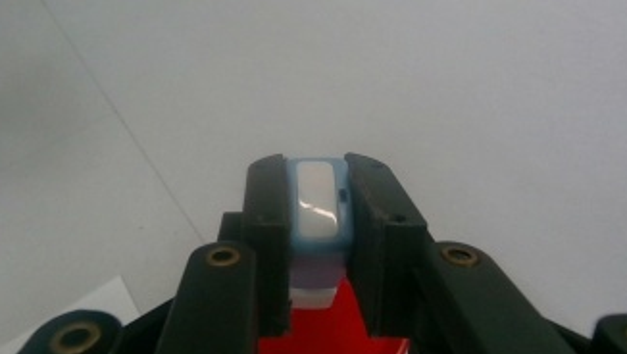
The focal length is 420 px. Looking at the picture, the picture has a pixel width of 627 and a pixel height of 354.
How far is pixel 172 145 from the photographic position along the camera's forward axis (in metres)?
0.213

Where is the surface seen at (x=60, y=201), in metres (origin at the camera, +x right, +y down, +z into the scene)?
(-0.124, 0.012, 0.194)

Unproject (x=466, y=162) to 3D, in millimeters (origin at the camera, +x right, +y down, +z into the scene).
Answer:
(71, -7, 201)

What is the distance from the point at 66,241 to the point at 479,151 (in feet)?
0.644

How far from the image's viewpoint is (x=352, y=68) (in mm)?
244

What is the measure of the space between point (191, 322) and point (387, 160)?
0.160 m

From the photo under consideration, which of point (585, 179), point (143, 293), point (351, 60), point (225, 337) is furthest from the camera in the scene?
point (351, 60)

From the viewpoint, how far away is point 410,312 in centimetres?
7.6

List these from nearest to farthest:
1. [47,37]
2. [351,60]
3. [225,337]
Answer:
[225,337]
[351,60]
[47,37]

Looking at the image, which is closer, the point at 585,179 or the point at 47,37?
the point at 585,179

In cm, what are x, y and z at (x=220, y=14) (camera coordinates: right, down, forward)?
(-6.5, -11.3, 28.4)

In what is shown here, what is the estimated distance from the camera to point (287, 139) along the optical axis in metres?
0.213

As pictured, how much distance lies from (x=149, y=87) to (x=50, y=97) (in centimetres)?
6.1

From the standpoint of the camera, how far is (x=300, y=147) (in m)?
0.210

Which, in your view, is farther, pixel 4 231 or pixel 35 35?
pixel 35 35

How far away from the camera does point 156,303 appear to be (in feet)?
0.536

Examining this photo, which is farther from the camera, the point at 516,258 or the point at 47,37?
the point at 47,37

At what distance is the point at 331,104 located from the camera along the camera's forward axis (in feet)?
0.745

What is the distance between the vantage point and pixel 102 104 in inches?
9.19

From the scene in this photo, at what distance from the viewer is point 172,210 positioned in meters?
0.189

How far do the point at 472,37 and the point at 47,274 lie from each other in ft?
0.849

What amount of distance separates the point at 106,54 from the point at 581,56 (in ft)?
0.935

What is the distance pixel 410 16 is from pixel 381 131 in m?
0.104
